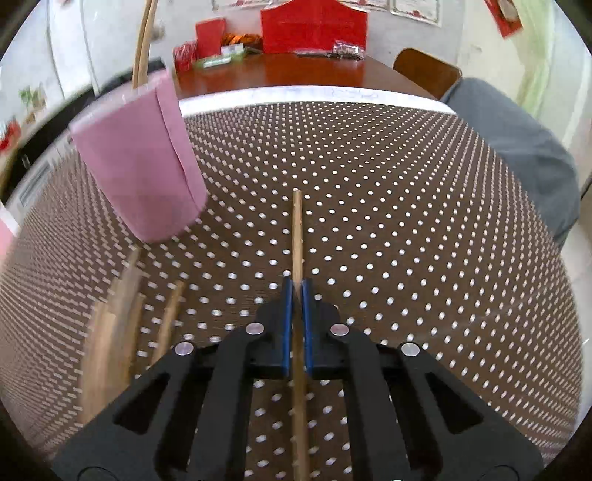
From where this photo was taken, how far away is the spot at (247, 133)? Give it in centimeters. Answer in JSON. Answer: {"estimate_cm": 24.2}
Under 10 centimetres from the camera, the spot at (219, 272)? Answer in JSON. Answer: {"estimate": false}
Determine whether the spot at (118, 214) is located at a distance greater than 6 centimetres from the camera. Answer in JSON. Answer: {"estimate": true}
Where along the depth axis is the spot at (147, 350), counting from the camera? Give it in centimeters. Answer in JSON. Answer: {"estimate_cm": 10.1}
